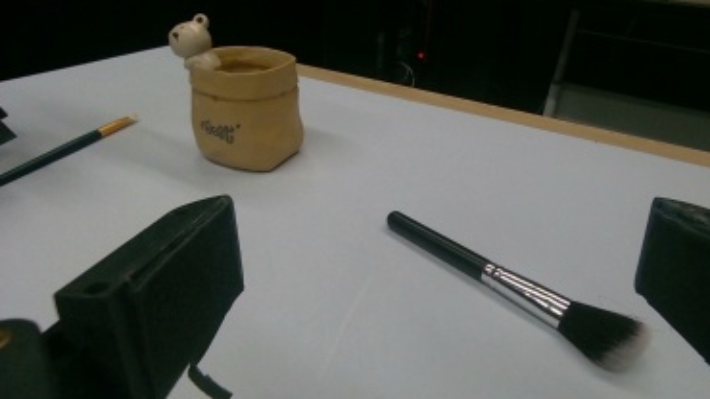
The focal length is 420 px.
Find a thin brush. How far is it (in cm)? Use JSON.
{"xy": [66, 148], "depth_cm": 33.1}
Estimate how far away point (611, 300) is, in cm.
22.4
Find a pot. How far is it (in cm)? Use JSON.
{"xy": [246, 112], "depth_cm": 29.3}
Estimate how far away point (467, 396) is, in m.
0.17
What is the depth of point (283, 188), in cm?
30.4
